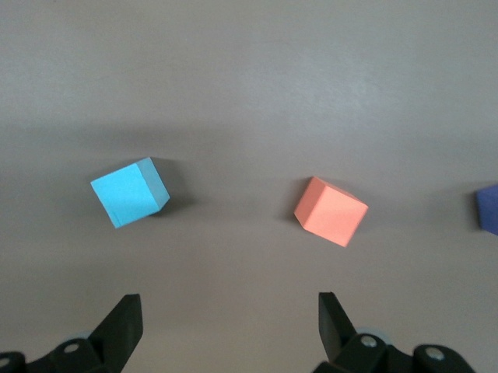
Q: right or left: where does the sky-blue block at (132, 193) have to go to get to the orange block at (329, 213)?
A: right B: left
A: A
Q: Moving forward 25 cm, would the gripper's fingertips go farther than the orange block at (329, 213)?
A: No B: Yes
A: B
